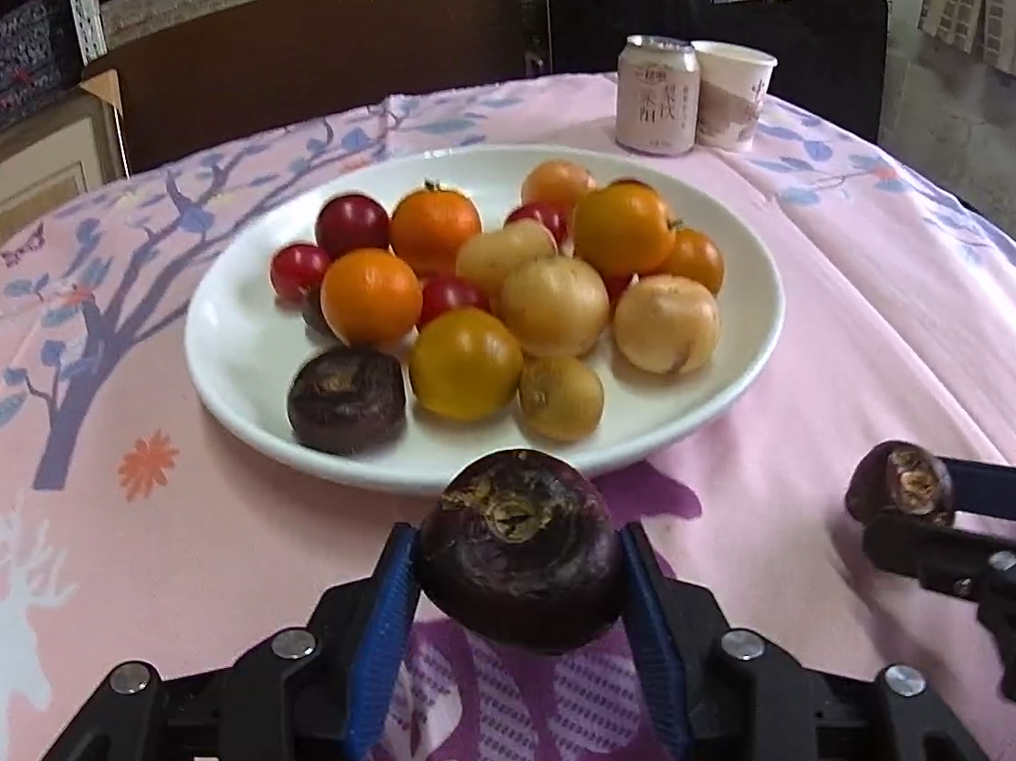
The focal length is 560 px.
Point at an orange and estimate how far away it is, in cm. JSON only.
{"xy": [369, 291], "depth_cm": 19.0}
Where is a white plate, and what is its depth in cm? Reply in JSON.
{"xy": [247, 349], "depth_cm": 22.2}
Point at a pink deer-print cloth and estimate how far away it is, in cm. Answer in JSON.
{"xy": [55, 517], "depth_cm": 17.4}
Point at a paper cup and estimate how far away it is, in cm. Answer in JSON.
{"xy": [734, 73], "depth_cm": 35.8}
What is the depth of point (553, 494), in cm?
11.8
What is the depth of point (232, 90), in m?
0.859
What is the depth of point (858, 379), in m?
0.218
